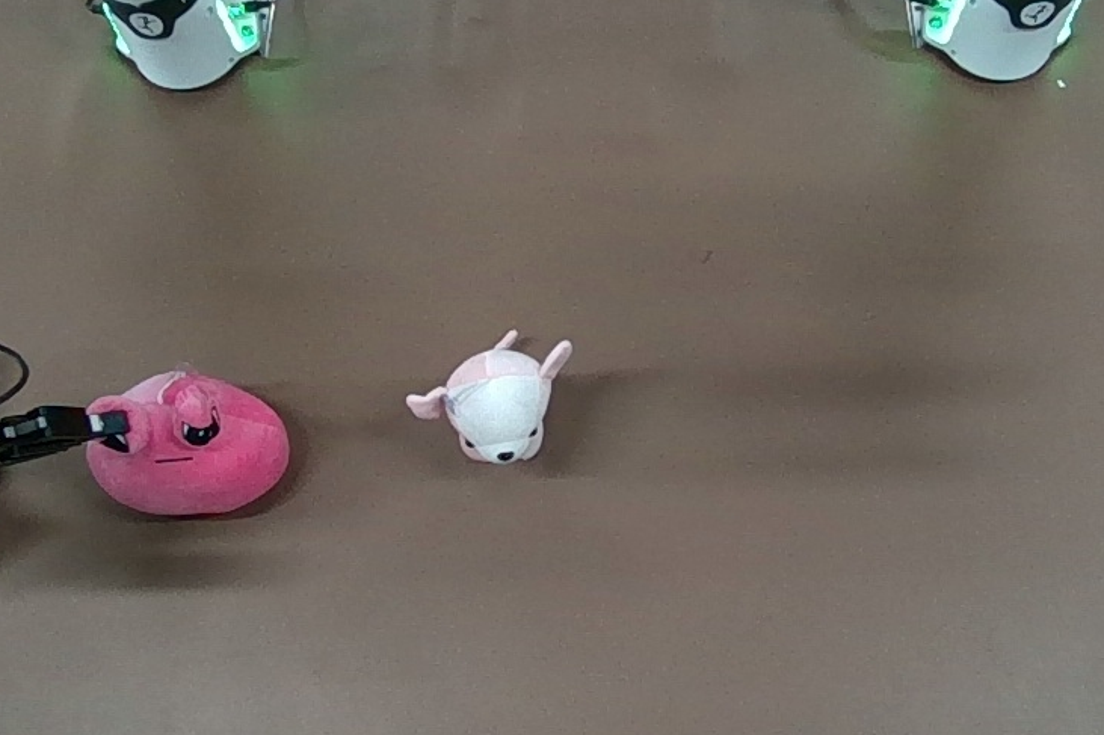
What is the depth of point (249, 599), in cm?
106.1
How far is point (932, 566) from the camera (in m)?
1.06
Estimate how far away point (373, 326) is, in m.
1.17
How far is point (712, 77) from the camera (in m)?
1.28
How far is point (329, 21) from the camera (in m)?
1.33
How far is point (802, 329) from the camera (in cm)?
115.9
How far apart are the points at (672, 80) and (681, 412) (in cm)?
45.0
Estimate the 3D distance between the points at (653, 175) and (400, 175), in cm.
31.4
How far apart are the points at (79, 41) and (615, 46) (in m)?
0.71
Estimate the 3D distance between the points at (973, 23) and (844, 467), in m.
0.59
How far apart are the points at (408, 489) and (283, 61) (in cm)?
61.4
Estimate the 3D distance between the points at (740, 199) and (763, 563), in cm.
44.6
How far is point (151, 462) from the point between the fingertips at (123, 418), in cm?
5.6
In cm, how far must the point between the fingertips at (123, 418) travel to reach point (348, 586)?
28.8
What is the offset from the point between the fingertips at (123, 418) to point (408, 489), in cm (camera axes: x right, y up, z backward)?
23.6, -8.4, -17.0
